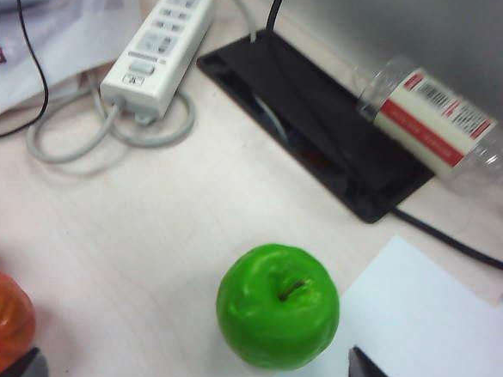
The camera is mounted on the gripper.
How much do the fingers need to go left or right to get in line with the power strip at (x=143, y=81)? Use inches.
3.2 inches left

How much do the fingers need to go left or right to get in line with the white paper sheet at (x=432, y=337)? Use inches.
6.2 inches right

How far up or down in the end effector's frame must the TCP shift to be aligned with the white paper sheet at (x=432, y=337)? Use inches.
6.4 inches down

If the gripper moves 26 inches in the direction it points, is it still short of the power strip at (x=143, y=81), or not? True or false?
false

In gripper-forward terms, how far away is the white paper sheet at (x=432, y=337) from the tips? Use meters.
roughly 0.142 meters

